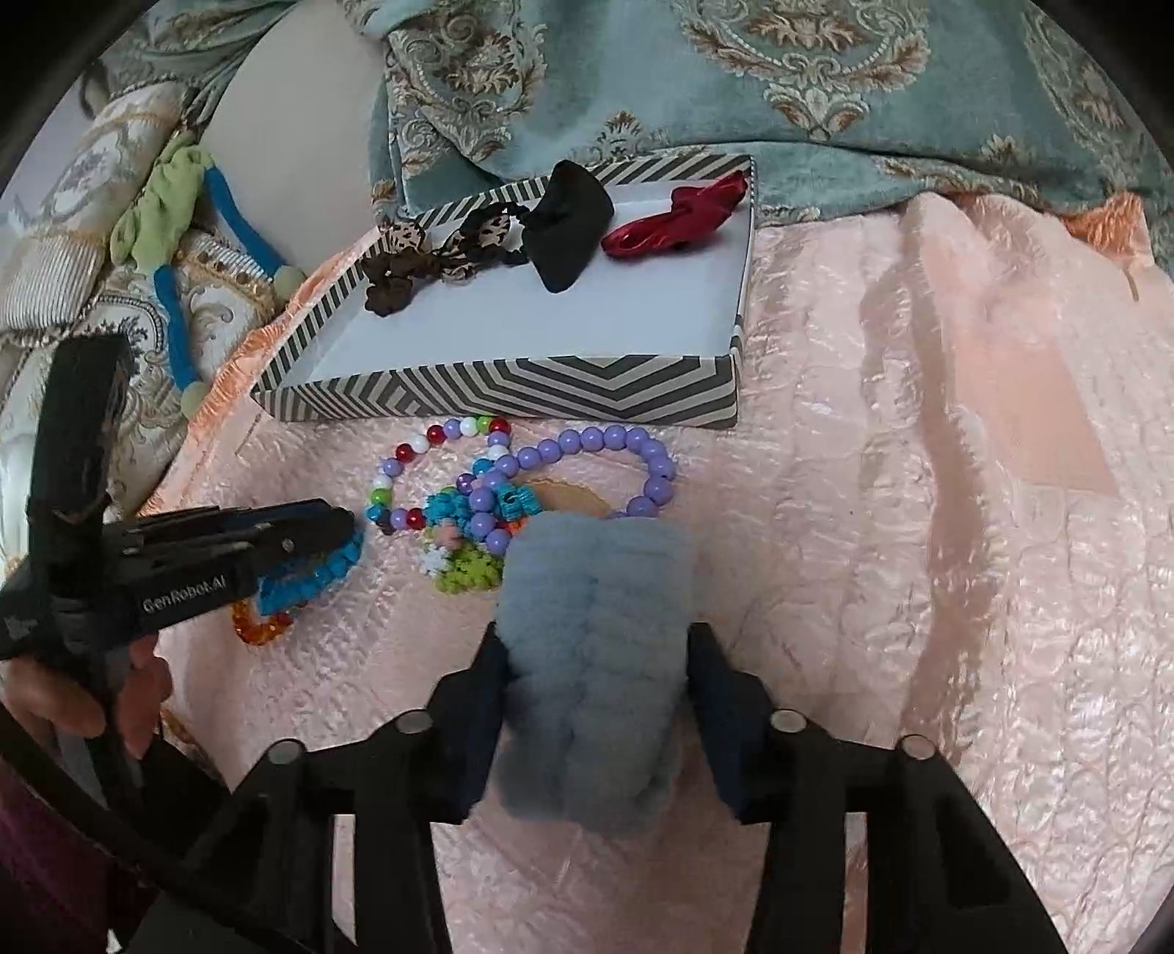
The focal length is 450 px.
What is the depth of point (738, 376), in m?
0.14
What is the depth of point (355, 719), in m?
0.14
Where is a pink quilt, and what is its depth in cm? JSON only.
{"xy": [931, 525], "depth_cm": 11.2}
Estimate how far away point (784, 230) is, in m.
0.22
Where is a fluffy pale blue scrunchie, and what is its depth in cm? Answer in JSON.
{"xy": [593, 607], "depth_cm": 10.5}
